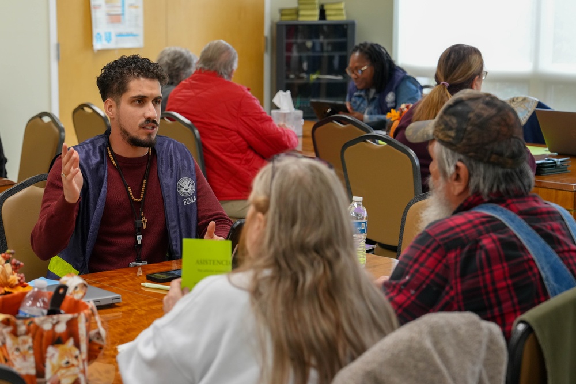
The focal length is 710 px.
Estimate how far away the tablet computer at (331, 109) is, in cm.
503.5
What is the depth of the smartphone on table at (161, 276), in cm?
205.1
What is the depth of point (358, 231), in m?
2.654
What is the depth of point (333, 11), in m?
7.508
